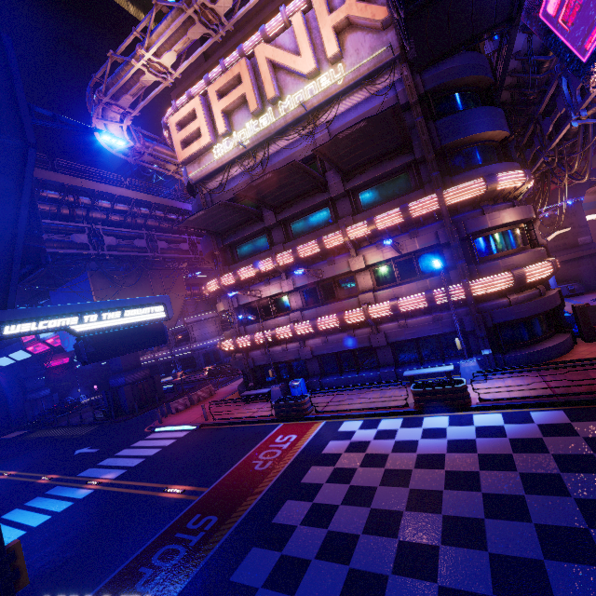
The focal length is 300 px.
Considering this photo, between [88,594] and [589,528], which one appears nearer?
[589,528]

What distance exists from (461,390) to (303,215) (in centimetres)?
1360

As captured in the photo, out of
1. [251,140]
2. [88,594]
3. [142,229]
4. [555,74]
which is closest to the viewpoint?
[88,594]

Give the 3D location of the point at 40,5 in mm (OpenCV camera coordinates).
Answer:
(-44985, -51168, 52062)

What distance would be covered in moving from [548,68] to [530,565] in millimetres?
21190

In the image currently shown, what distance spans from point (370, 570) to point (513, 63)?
22589 millimetres

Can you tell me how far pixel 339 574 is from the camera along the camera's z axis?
6445 mm

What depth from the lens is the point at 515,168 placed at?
50.5 feet

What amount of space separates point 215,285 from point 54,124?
14458mm

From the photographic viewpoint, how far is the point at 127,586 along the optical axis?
7.69 m

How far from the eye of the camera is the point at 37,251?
873cm

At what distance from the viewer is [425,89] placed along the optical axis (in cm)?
1538

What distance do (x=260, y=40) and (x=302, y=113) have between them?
19.7 ft

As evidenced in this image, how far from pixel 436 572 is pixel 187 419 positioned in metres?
19.1

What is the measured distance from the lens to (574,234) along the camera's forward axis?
29.5 meters

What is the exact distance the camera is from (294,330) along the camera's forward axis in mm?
19266

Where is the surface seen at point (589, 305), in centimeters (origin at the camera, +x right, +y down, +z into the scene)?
(1485, 40, 1521)

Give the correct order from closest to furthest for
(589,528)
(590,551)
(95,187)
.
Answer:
(590,551) < (589,528) < (95,187)

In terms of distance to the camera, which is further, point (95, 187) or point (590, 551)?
point (95, 187)

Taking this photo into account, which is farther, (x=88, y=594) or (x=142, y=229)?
(x=142, y=229)

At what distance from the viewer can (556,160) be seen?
56.9ft

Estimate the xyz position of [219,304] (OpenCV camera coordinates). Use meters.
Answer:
(-6.22, 0.48, 23.56)

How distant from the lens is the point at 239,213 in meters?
19.6
